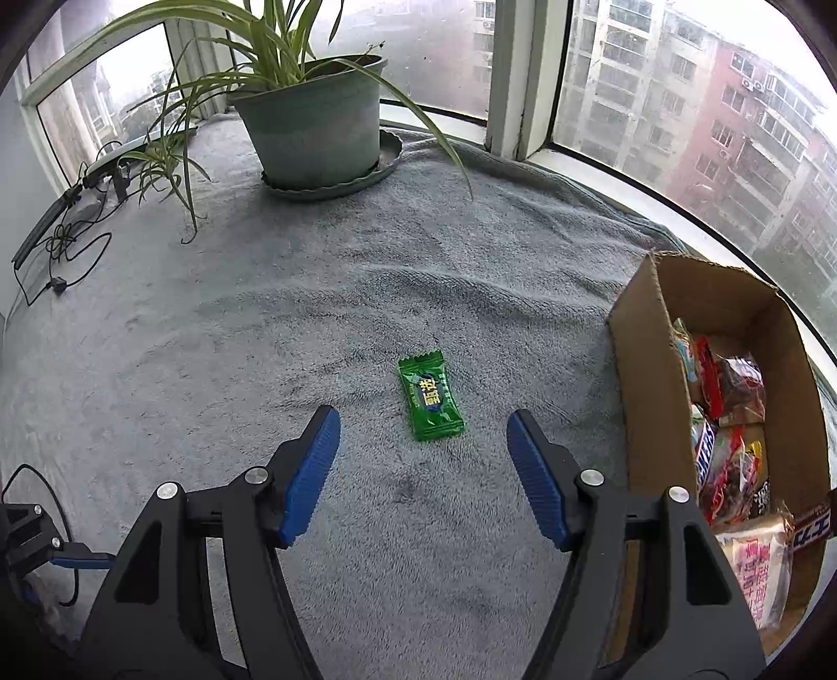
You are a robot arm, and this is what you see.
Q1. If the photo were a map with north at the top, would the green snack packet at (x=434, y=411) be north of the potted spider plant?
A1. no

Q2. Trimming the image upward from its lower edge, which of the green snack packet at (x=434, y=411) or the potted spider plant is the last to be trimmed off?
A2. the potted spider plant

